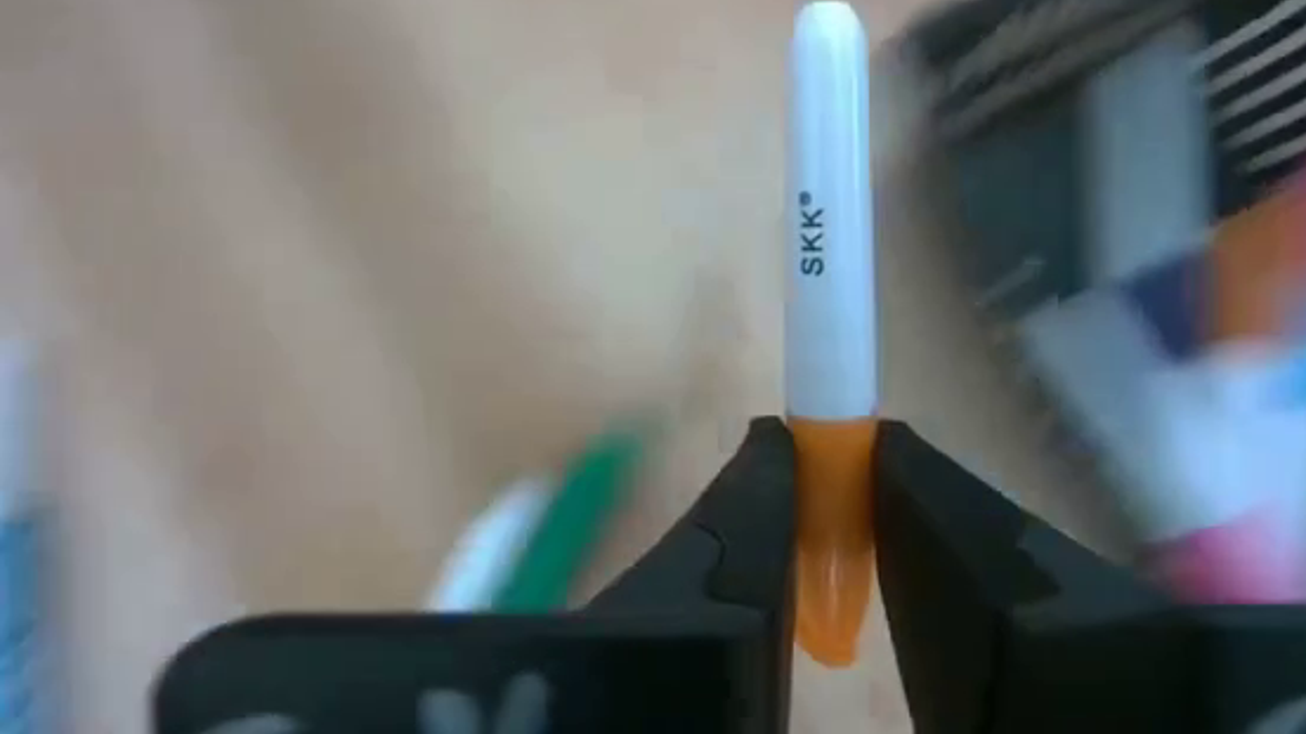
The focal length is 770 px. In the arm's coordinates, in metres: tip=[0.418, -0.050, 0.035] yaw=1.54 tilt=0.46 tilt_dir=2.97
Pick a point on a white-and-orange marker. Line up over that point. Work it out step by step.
White-and-orange marker: at (825, 300)
Spot straight below the gripper: (834, 448)
Offset right in the image ≈ -0.003 m
Offset up in the image ≈ 0.020 m
Image right, in the arm's axes = (cos(yaw), sin(yaw)) = (cos(1.54), sin(1.54)) = (0.031, 1.000)
Image up, in the arm's axes = (-sin(yaw), cos(yaw)) = (-1.000, 0.031)
Move = offset right × image right + offset up × image up = -0.003 × (0.031, 1.000) + 0.020 × (-1.000, 0.031) = (-0.020, -0.002) m
Target = tip + move = (0.418, -0.050) + (-0.020, -0.002) = (0.398, -0.052) m
Distance to move = √((-0.020)² + (-0.002)²) = 0.02010 m
Already lined up (within 0.02 m)? 0.02010 ≥ 0.02, so no
